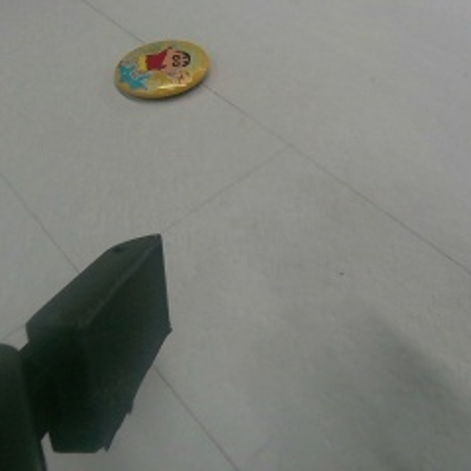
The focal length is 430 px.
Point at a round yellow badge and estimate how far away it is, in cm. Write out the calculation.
Location: (163, 67)
Endpoints: (116, 69), (207, 69)
Size in pixels = 207 - 116 = 91 px
True size: about 4.2 cm
Distance = focal length * true size / size in pixels = 430 * 4.2 / 91 = 19.8 cm
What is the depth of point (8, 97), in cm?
19.4
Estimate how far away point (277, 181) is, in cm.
16.7
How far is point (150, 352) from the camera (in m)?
0.09
